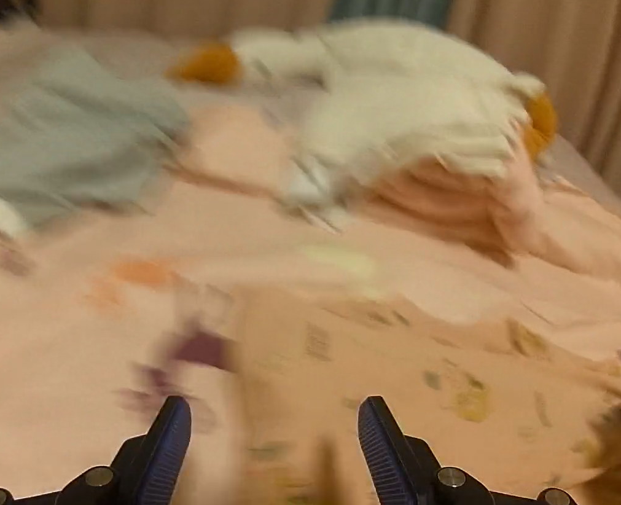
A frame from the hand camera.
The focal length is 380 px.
Question: What is the distance between the camera and the printed pink garment seen at (462, 378)? [cm]
Answer: Approximately 23.8 centimetres

Question: what is distance of the spot at (305, 260) to the camera
[cm]
Answer: Approximately 30.9 centimetres

Question: Find the depth of the grey garment seen at (62, 150). [cm]
Answer: Approximately 32.6 centimetres

Question: depth from camera for the spot at (410, 126)
[cm]
Answer: Approximately 36.2 centimetres

Question: In the actual world, the spot at (410, 126) is how far from the grey garment seen at (62, 150)? [cm]
Answer: Approximately 35.8 centimetres

Question: what is distance of the spot at (102, 442) to the camera
[cm]
Answer: Approximately 15.3 centimetres

Question: the depth at the spot at (351, 210)? [cm]
Answer: Approximately 40.5 centimetres

